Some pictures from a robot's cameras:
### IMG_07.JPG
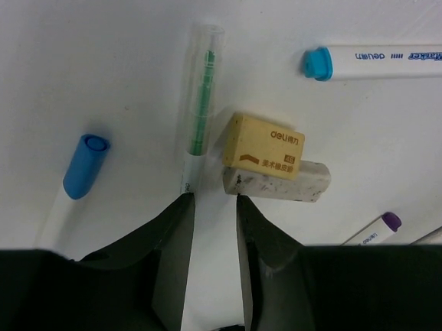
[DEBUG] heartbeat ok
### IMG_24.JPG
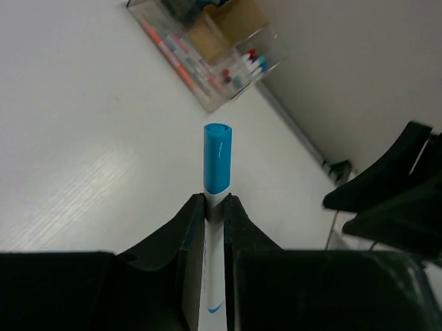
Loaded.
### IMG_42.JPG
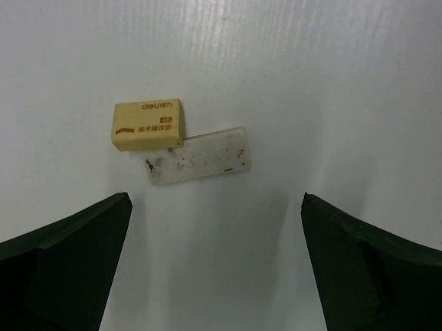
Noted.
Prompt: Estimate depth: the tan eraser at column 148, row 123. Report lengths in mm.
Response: 142 mm.

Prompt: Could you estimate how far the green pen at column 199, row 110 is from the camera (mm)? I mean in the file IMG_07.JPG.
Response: 125 mm.

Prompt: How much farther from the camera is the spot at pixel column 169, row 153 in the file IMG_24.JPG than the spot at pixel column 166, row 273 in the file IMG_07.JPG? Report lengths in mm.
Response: 376 mm.

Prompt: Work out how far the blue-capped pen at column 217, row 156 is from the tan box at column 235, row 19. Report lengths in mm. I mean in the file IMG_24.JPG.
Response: 613 mm.

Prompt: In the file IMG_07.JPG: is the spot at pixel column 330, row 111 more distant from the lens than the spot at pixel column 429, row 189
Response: No.

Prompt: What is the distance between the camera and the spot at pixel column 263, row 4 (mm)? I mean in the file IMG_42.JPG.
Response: 139 mm.

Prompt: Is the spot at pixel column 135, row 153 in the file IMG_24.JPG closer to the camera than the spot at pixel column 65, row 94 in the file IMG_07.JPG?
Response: No.

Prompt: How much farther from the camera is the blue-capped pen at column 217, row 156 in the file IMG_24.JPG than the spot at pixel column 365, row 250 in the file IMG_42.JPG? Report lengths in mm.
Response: 41 mm.

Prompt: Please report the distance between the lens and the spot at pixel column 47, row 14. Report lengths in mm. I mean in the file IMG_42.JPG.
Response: 145 mm.

